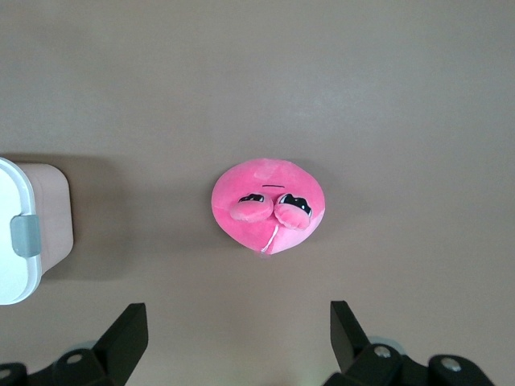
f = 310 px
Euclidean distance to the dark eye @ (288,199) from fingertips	28.7 cm.
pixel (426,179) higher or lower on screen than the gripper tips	Higher.
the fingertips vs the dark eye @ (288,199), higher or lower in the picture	Lower.
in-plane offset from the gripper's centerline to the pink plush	2.4 cm right / 1.7 cm up.
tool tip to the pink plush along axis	26.7 cm.
